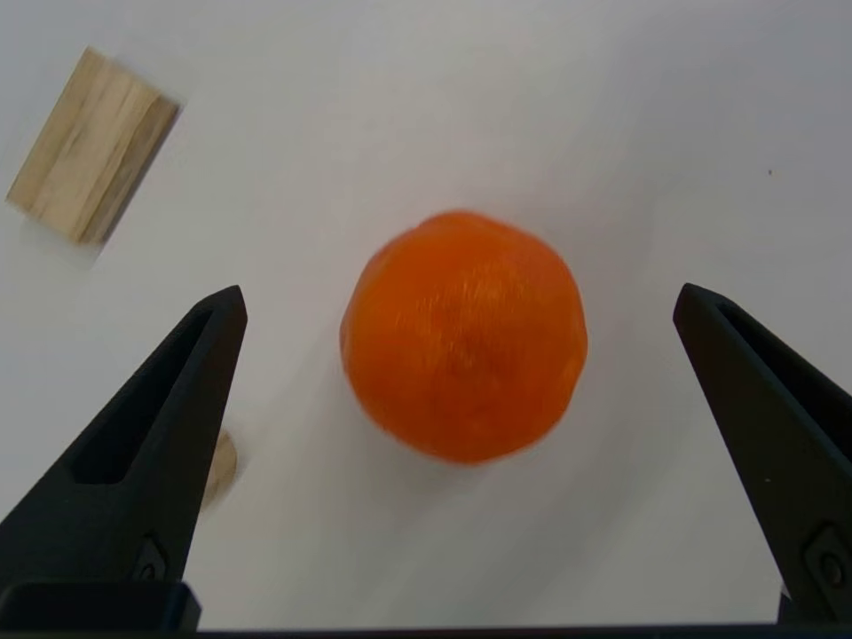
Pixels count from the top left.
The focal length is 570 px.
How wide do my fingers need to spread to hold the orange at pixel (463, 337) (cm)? 6.6 cm.
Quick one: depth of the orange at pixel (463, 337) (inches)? 5.6 in.
